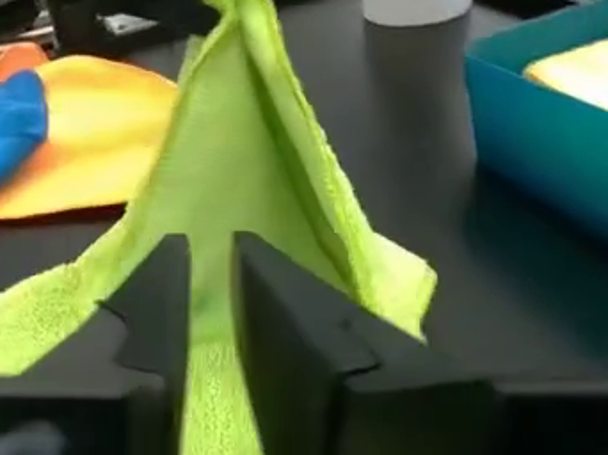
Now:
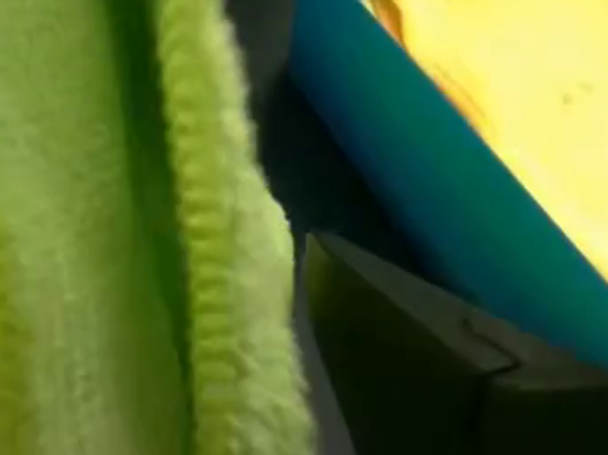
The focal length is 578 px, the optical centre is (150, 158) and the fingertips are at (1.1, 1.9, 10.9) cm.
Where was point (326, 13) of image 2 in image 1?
[497, 96]
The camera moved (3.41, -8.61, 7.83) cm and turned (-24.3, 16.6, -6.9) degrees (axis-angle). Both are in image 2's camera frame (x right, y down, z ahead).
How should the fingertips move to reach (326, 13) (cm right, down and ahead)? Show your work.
Same point in image 1: (497, 96)
Lens distortion: small
Without the rotation = (497, 96) rotated by (24.3, -16.6, 6.9) degrees = (344, -120)
Disparity in y = -120 - 13 = -133 px
Pixels from centre = -120 - 158 = -278 px
Depth = (focal length · move down - pixels from centre · move ahead) / disparity = (578 · (-8.61) - (-278) · 7.83) / (-133) = (-4976.58 - (-2176.74)) / (-133) = -2799.84 / (-133) = 21.1 cm
Right of the camera = (x - centre x) · depth / focal length = (326 - 150) · 21.1 / 578 = 6.4 cm
Down from the camera = (y - centre y) · depth / focal length = (13 - 158) · 21.1 / 578 = -5.3 cm
From the fingertips = (right, down, depth) - fingertips = (6.4, -5.3, 21.1) - (1.1, 1.9, 10.9) = (5.3, -7.2, 10.2) cm
Between the fingers? no
